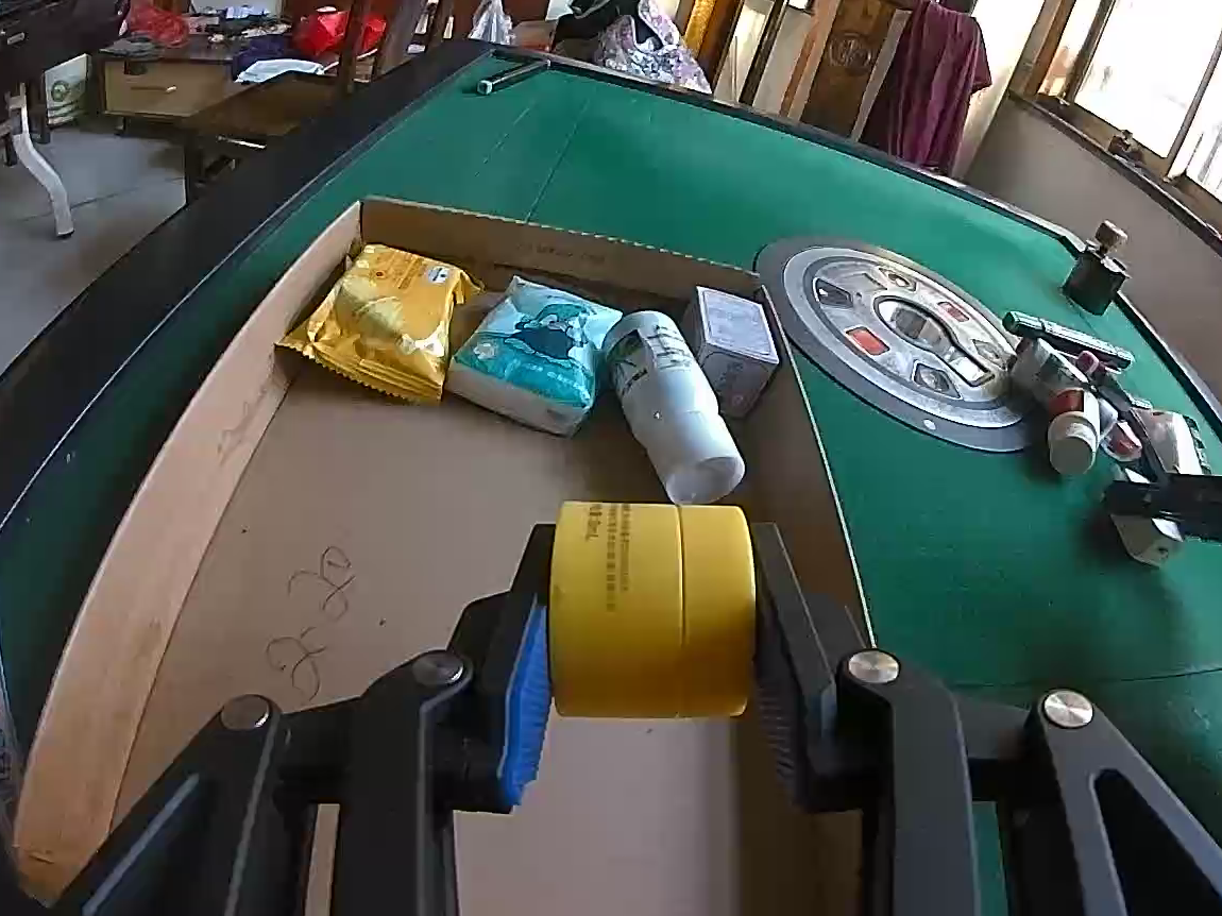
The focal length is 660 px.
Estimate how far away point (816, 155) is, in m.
0.671
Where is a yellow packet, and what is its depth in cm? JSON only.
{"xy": [383, 322], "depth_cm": 23.4}
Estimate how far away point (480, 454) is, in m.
0.230
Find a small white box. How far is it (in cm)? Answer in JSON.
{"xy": [725, 332], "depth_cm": 27.7}
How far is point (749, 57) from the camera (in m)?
2.107
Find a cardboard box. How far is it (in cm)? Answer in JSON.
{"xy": [655, 868], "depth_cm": 13.5}
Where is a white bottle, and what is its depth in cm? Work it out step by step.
Pixel: (666, 399)
Endpoints: (630, 427), (712, 390)
Span in pixels = sqrt((712 - 630)^2 + (427 - 390)^2) = 90 px
Real span ≈ 3.3 cm
Depth = focal length * real span / span in pixels = 660 * 3.3 / 90 = 24.2 cm
